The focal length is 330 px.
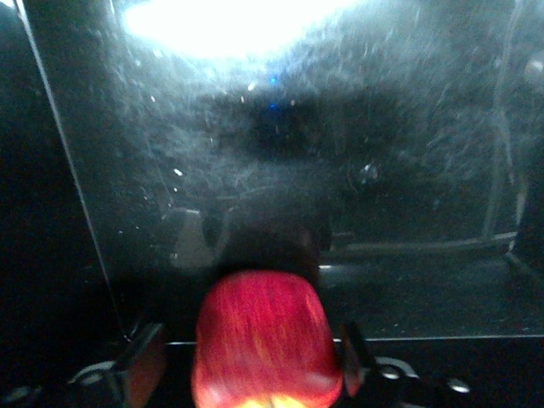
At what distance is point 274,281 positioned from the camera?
169mm

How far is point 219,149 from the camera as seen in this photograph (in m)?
0.16

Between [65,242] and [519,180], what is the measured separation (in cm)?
22.6

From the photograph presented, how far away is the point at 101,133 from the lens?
0.16m

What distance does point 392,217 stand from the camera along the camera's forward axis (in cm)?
16.9

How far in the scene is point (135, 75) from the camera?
0.15m

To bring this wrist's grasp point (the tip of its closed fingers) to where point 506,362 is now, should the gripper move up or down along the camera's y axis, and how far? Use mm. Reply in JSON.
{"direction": "down", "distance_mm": 28}

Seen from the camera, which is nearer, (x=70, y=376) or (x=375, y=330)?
(x=70, y=376)

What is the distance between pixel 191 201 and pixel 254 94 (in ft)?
0.21

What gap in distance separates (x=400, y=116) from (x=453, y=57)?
0.03 meters

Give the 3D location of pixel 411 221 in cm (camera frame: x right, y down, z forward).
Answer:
(7.0, 0.7, 16.9)

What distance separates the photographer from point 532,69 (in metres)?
0.14

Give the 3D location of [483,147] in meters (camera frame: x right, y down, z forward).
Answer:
(0.097, -0.028, 0.152)

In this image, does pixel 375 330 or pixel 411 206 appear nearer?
pixel 411 206

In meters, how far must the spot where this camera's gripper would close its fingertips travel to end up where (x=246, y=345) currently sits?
0.03

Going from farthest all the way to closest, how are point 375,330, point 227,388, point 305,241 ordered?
1. point 375,330
2. point 305,241
3. point 227,388

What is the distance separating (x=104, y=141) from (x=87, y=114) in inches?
0.55

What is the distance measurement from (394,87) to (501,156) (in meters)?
0.06

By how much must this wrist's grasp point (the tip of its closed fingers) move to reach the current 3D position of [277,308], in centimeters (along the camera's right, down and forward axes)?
(1.2, -1.5, -1.1)

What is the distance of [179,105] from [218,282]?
0.10 metres

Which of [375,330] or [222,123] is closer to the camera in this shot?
[222,123]

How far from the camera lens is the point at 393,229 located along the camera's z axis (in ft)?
0.56

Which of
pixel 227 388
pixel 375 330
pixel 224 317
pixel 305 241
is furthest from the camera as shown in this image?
pixel 375 330

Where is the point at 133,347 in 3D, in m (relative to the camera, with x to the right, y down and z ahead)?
(-0.055, 0.054, 0.128)

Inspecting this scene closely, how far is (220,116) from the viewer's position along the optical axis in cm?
15.5

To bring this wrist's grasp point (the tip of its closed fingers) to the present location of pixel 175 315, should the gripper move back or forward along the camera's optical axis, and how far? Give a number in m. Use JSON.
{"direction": "forward", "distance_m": 0.038}

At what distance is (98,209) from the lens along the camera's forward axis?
17.4 cm
